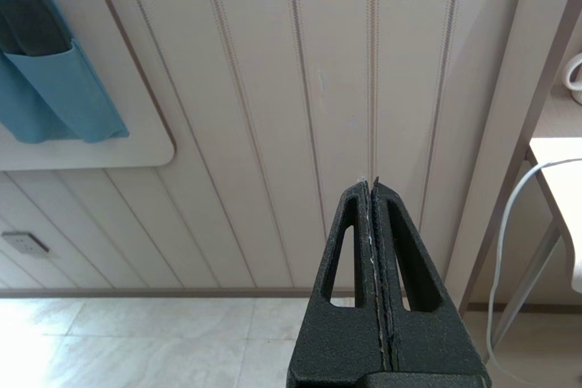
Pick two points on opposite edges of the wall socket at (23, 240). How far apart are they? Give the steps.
Real size ≈ 10.0 cm
Edge pixels: (12, 231), (42, 256)
Size in the image = sqrt((42 - 12)^2 + (256 - 231)^2) = 39 px
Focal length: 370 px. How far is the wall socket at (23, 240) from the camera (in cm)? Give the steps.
Distance = focal length * real size / size in the image = 370 * 10.0 / 39 = 94.9 cm
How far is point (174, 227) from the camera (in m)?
0.925
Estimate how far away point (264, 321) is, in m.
1.076
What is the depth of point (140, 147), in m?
0.730
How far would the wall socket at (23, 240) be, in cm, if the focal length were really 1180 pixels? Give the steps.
Distance = focal length * real size / size in the image = 1180 * 10.0 / 39 = 302.6 cm
